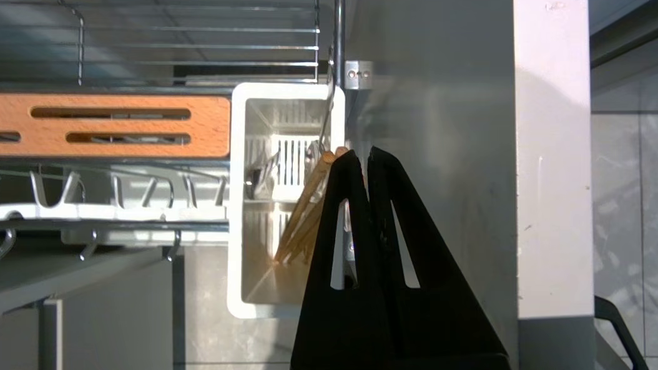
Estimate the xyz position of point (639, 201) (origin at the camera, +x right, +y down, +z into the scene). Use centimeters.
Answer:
(69.2, 3.6, 88.8)

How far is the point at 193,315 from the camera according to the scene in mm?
824

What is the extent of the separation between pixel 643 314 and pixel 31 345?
1.16m

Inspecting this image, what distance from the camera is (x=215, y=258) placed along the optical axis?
0.81 meters

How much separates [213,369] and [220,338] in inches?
2.63

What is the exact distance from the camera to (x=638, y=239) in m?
0.90

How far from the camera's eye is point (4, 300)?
371 millimetres

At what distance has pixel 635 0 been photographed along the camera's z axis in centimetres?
51.0

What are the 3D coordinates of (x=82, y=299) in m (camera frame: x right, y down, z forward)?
(-0.287, 0.134, 0.462)

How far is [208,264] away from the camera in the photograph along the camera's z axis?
0.81 m

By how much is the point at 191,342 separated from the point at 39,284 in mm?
471

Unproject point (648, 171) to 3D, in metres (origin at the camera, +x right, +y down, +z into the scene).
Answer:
(0.708, -0.030, 0.883)

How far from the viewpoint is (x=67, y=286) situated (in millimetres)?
463

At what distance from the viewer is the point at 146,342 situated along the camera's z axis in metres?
0.61

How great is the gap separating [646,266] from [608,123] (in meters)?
0.34

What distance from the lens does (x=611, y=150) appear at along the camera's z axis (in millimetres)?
871
